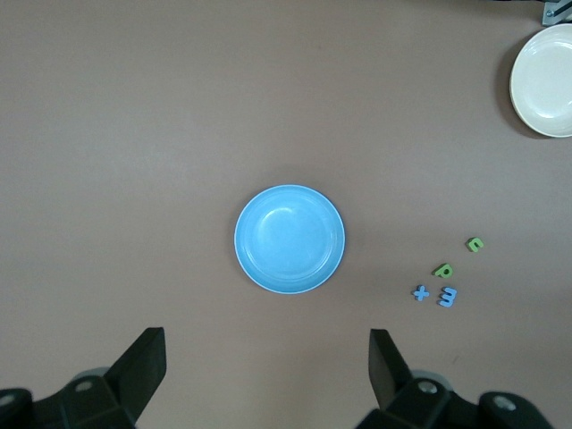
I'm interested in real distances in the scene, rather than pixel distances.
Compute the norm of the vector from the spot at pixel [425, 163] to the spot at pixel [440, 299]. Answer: Approx. 26.8 cm
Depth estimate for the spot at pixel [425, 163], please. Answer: Approx. 65.5 cm
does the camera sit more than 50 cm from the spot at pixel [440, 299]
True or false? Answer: True
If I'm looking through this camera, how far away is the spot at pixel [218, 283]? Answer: Approx. 65.5 cm
